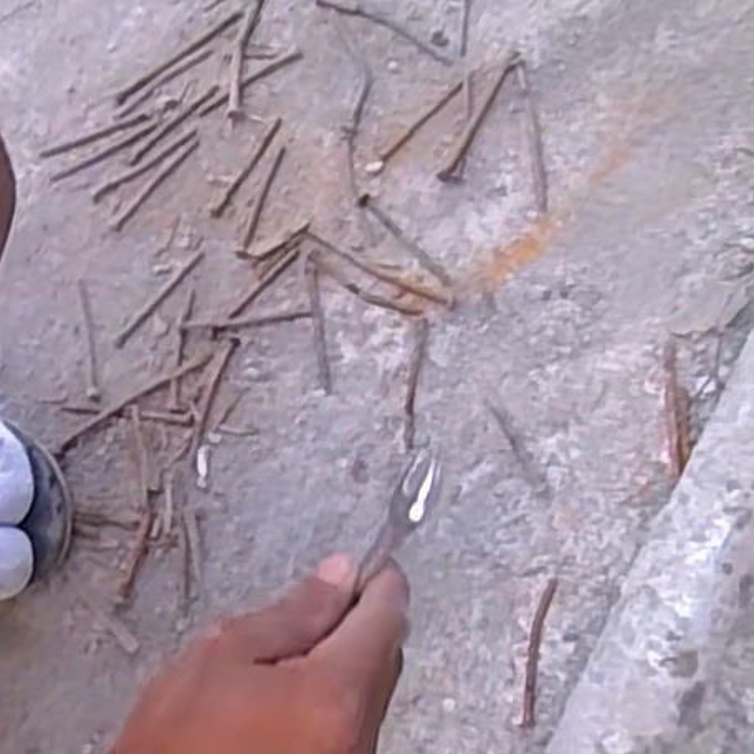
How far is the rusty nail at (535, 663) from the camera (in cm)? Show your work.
Endpoints: (549, 578), (523, 730)
Actual size ≈ 7.8 cm
Apparent size = √((549 - 523)² + (730 - 578)²) = 154 px
Focal length ≈ 980 px
Depth = focal length · actual size / apparent size = 980 · 7.8 / 154 = 49.6 cm
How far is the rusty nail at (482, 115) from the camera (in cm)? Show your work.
Endpoints: (518, 54), (443, 182)
Actual size ≈ 9.0 cm
Apparent size = √((518 - 443)² + (182 - 54)²) = 148 px
Depth = focal length · actual size / apparent size = 980 · 9.0 / 148 = 59.6 cm
